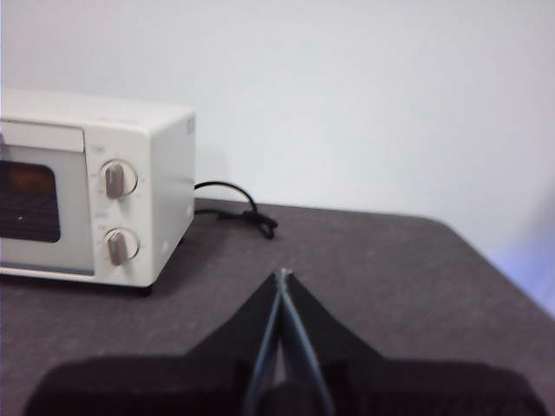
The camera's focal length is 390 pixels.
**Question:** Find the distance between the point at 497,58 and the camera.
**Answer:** 28.0 in

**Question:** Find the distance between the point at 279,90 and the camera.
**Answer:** 29.0 in

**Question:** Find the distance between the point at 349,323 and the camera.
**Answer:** 18.4 in

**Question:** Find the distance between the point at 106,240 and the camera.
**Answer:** 16.4 in

